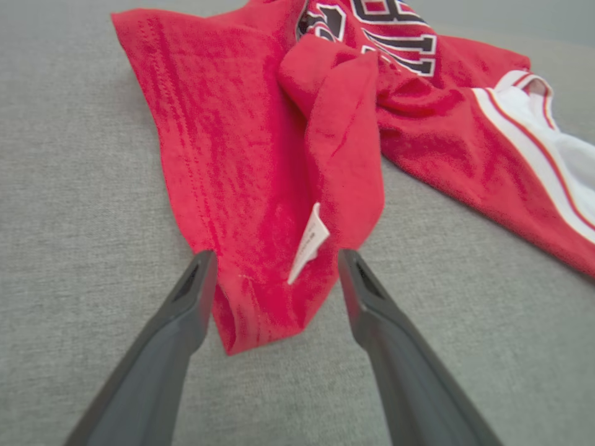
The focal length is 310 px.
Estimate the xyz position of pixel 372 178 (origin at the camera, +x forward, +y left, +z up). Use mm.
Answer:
(140, -34, 20)

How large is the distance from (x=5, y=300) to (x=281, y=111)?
0.496 feet

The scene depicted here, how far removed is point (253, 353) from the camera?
12.5 centimetres

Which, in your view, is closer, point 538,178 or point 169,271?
point 169,271

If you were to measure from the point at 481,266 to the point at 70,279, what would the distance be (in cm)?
20.1

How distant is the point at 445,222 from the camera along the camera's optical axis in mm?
178

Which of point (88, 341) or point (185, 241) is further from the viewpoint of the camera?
point (185, 241)

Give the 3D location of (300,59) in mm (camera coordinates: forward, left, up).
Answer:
(159, -2, 86)

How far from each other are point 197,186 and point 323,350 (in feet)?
0.31

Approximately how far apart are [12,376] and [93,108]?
143 millimetres

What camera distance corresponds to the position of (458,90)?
19.4 cm

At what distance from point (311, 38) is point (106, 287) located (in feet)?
0.54

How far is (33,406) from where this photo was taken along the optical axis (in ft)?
0.34

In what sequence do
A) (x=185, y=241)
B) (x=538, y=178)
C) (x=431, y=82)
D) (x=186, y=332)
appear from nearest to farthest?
(x=186, y=332) < (x=185, y=241) < (x=538, y=178) < (x=431, y=82)

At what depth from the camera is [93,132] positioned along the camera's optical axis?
0.16 m

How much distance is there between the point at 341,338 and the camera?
0.14 metres

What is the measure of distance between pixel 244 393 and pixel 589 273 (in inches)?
7.91

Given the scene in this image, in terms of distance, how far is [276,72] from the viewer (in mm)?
162

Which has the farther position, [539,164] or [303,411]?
[539,164]

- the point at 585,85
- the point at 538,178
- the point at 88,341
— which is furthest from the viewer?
the point at 585,85

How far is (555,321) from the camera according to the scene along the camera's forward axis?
163 mm

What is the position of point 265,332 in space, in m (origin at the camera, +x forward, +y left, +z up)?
(0.122, 0.013, -0.044)

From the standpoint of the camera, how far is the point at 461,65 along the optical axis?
215mm
